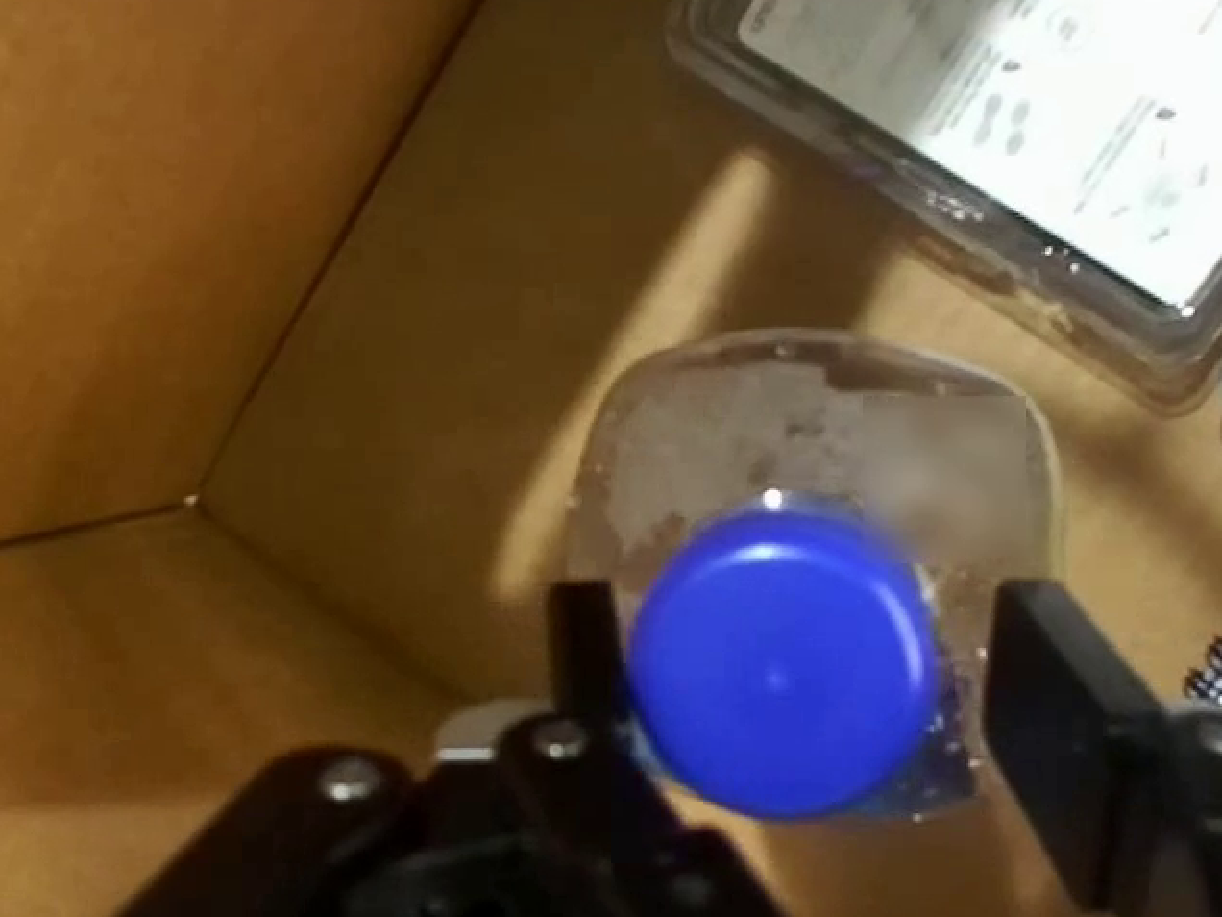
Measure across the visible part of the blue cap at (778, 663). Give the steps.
Physical size ≈ 3.1 cm
Edge pixels: (633, 689), (932, 636)
Apparent size = sqrt((932 - 633)^2 + (689 - 636)^2) = 304 px
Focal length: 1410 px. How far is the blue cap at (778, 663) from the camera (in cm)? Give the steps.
Depth = focal length * physical size / apparent size = 1410 * 3.1 / 304 = 14.4 cm
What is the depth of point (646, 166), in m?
0.30
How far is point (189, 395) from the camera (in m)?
0.30
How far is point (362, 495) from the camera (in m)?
0.32
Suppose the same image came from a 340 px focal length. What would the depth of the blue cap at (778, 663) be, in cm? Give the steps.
Depth = focal length * physical size / apparent size = 340 * 3.1 / 304 = 3.5 cm
